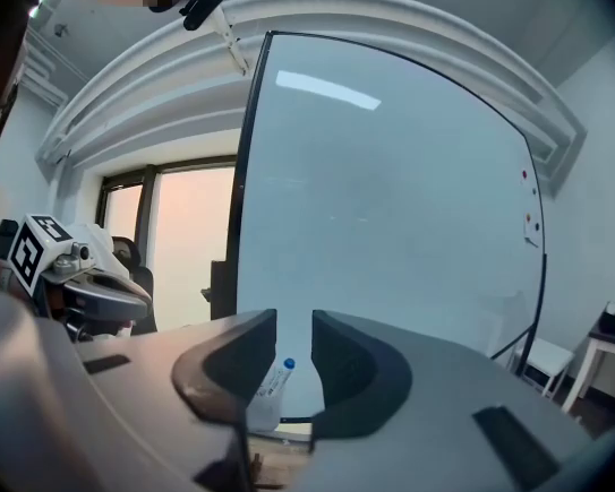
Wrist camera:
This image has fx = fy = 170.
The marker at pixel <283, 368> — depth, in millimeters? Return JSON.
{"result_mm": 256}
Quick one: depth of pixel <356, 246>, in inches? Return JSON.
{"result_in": 10.7}
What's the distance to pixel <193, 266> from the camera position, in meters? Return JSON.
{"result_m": 1.156}
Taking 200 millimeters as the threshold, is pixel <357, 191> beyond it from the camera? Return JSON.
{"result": true}
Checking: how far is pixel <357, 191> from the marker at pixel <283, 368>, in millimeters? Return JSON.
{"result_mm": 319}
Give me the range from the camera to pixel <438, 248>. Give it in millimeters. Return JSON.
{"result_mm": 297}
